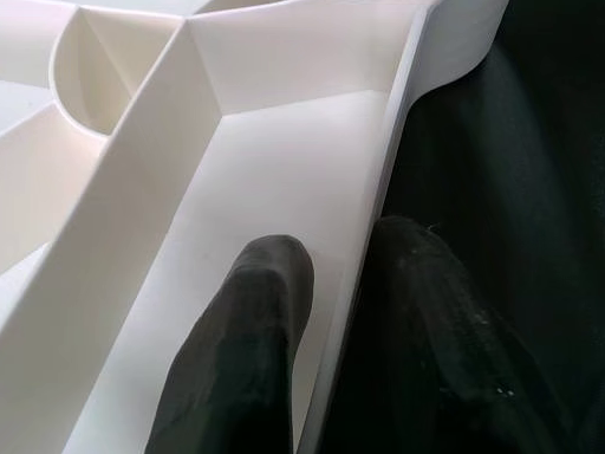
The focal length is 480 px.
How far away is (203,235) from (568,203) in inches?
3.87

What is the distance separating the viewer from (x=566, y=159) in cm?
13.2

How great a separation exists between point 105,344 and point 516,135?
12.6 cm

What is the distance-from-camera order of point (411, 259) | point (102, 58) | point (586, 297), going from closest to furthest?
point (411, 259) → point (586, 297) → point (102, 58)

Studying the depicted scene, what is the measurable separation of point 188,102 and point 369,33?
0.187 feet

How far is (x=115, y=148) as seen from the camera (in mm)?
115

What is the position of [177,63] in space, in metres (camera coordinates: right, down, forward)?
(-0.036, -0.048, 0.137)

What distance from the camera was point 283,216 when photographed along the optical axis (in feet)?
0.45

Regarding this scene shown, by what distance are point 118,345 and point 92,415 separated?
0.056 feet

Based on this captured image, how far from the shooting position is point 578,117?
13.9 centimetres

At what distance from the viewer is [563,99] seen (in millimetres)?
143

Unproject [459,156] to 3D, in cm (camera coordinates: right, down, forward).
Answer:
(4.5, -2.0, 13.8)

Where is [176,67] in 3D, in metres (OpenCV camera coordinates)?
(-0.037, -0.046, 0.137)

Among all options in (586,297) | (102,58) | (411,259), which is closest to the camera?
(411,259)

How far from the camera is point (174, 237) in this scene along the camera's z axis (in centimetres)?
13.9

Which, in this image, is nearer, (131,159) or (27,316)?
(27,316)

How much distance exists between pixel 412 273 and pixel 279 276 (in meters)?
0.02

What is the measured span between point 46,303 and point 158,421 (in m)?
0.05

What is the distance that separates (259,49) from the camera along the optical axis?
14.2 centimetres

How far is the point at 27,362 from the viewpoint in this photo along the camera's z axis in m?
0.10

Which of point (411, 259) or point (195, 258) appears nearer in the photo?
point (411, 259)

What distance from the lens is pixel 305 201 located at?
0.14 meters

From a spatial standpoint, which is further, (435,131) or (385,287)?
(435,131)
